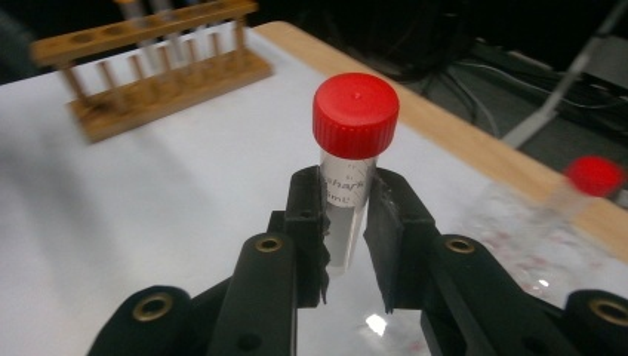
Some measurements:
Input: From the camera, how far is the spot at pixel column 215, row 138, in millimeters? No need to be exact. Format: JSON
Output: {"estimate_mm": 357}
Input: Camera-to-spot at pixel column 476, row 100 range, in millimeters? No need to be exact. Format: JSON
Output: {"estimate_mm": 1558}
Input: Can you tell me which is farther away, the spot at pixel column 576, row 25 or the spot at pixel column 344, row 335? Format: JSON
Output: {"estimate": "spot at pixel column 576, row 25"}
Input: Answer this for the image: the spot at pixel column 291, row 254 closer to the camera than the spot at pixel column 579, row 180? Format: JSON
Output: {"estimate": true}
Input: Where along the depth axis is the spot at pixel column 533, row 101, counting from the camera, in millimeters? No need to be exact. Format: JSON
Output: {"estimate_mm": 1574}
